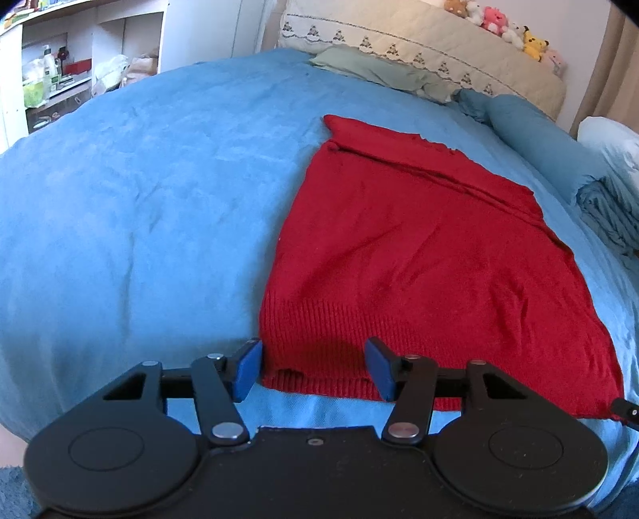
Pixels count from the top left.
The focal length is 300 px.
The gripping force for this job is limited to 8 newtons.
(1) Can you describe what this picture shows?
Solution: A red knitted garment lies on a bed with a blue cover, with black gripper parts with blue tips in the foreground and pillows and small plush toys toward the back.
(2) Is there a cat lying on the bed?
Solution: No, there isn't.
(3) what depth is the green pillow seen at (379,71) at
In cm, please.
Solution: Approximately 123.6 centimetres.
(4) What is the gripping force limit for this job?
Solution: 8 newtons.
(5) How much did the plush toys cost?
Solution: I can't tell from the photo.
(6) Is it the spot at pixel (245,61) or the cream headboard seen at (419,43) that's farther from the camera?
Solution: The cream headboard seen at (419,43).
